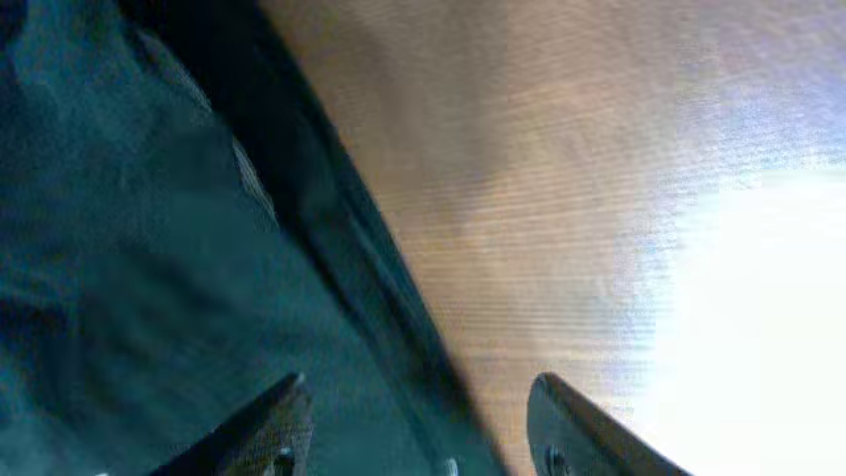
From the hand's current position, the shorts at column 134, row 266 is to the left.
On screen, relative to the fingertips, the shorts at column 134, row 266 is higher.
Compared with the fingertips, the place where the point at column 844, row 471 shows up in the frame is lower.
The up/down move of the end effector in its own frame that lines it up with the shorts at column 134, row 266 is 2.1 cm down.
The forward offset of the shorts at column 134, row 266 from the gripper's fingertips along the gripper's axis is 9.6 cm.
